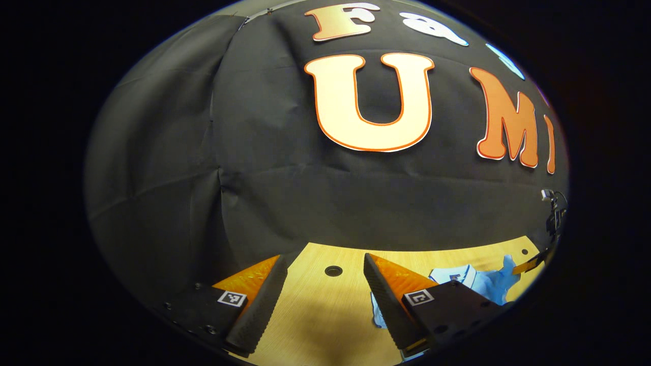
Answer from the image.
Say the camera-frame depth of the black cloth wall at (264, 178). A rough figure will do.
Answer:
480 millimetres
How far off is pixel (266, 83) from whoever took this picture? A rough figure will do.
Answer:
408 millimetres
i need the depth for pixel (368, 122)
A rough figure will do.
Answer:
371 millimetres
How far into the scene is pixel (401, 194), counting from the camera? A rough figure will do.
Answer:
412 millimetres
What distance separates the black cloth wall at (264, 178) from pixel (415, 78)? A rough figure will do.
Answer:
540 millimetres
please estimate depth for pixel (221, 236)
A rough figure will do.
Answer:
457 millimetres
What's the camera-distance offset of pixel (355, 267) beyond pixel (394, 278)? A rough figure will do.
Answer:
354 millimetres
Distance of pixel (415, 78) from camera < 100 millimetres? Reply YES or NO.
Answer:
NO
